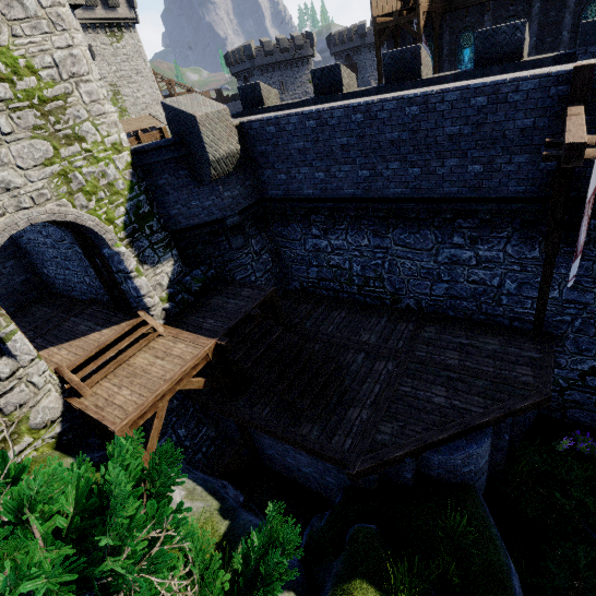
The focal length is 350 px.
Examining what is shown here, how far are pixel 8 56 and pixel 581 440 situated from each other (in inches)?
722

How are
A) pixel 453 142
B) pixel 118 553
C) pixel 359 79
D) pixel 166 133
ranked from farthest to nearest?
pixel 359 79 > pixel 166 133 > pixel 453 142 > pixel 118 553

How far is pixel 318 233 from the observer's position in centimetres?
1289

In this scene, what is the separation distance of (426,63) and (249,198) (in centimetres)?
767

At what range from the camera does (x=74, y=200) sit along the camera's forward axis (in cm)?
917

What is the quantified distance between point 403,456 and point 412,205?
6.69m

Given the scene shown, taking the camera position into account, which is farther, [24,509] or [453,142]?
[453,142]

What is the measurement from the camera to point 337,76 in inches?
512

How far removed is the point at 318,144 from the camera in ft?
34.0

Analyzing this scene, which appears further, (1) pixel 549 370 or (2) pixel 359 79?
(2) pixel 359 79

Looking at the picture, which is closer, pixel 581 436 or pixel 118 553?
pixel 118 553

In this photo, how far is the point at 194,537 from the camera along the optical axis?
5.06 meters

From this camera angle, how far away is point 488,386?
9137mm

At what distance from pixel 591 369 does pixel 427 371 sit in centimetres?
504

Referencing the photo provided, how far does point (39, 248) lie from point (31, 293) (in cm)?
285

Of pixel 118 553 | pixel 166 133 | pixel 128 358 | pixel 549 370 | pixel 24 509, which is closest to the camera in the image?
pixel 24 509

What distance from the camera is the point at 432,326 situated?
37.8 feet

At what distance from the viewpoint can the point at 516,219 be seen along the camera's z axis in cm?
893

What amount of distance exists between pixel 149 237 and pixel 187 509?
9339mm

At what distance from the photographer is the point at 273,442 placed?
11352 mm

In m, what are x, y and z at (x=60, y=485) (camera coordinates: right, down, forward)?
(-1.35, 1.06, 2.10)

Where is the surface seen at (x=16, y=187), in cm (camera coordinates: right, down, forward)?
(-631, -252, 820)

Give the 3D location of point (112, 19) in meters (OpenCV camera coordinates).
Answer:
(-19.80, -30.12, 38.09)
